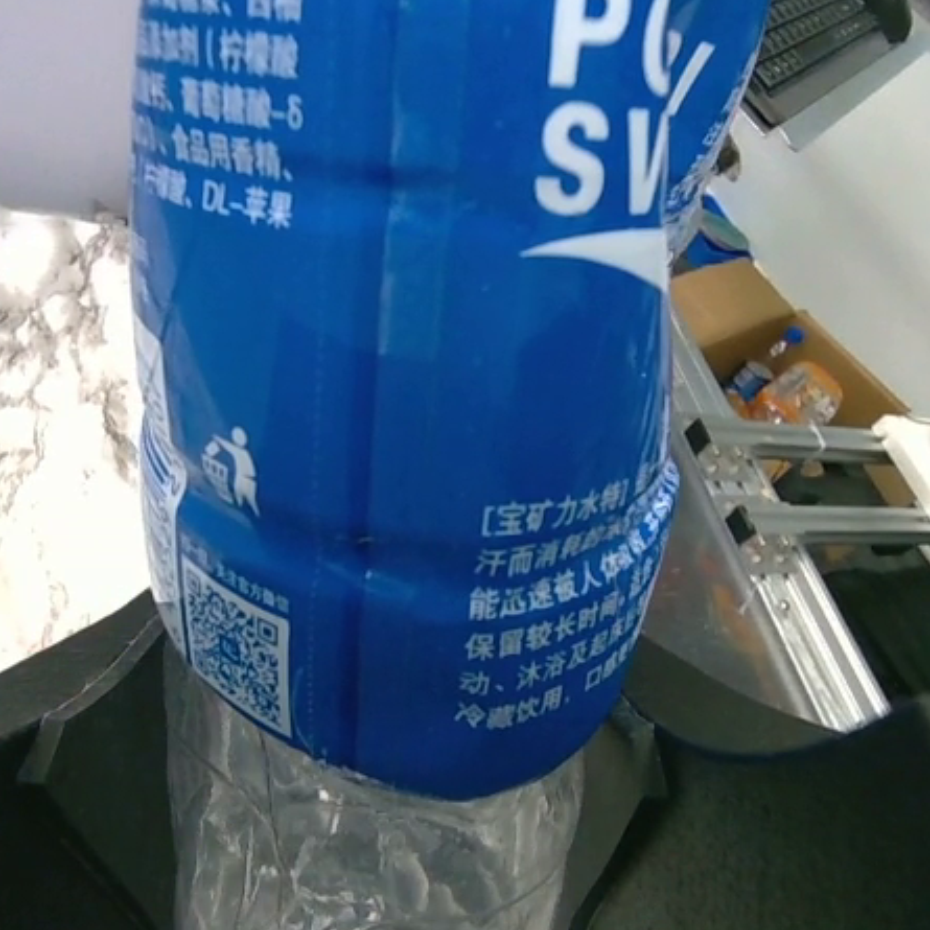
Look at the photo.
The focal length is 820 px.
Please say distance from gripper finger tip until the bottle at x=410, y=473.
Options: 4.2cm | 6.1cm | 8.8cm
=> 8.8cm
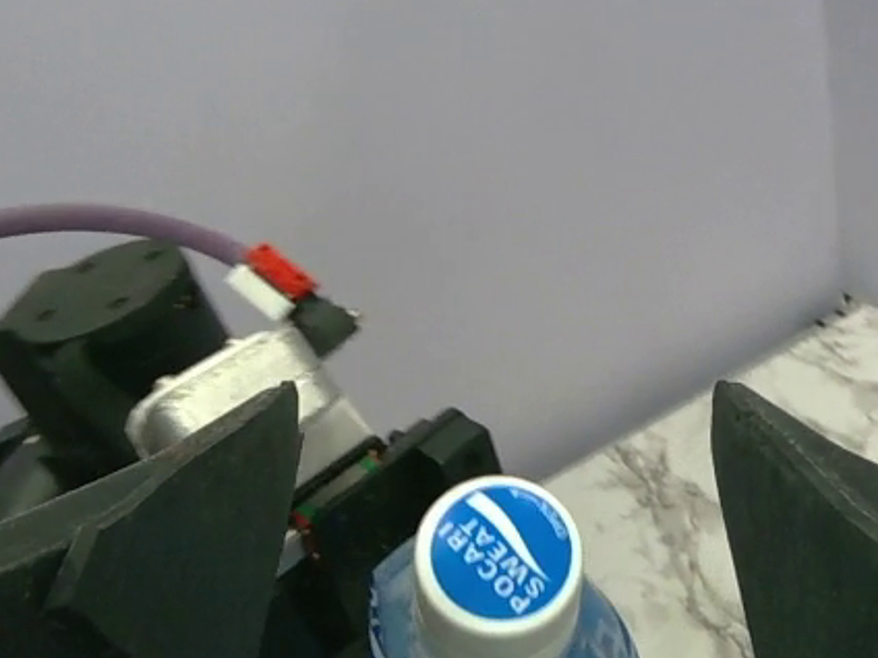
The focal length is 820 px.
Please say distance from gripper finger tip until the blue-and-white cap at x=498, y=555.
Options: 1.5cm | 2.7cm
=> 2.7cm
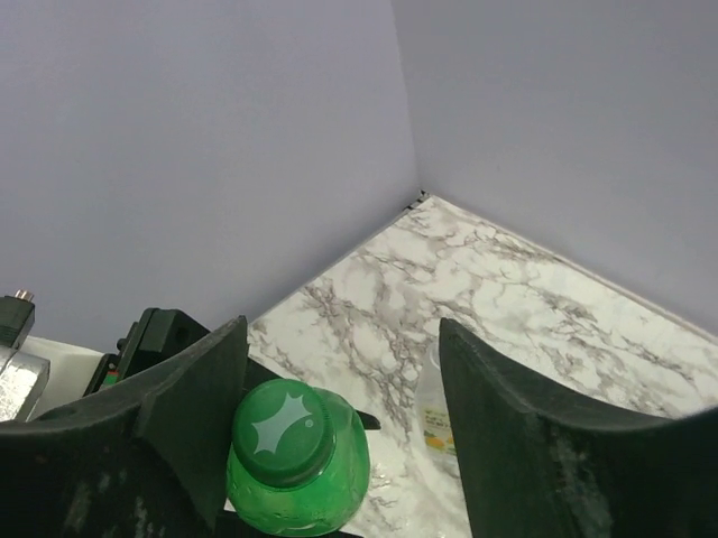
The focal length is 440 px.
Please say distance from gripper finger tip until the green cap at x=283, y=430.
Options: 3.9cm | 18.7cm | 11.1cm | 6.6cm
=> 3.9cm
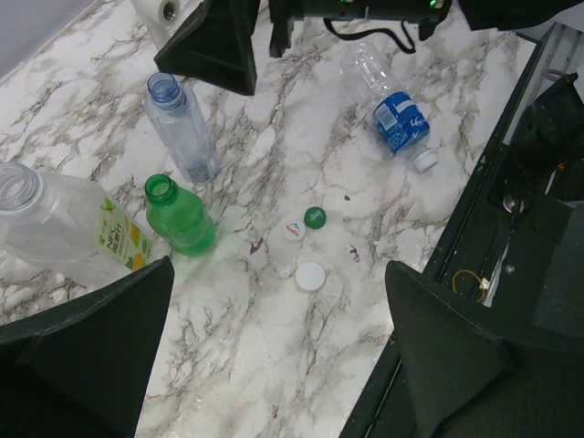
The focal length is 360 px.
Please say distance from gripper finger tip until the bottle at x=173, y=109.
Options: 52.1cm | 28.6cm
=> 28.6cm
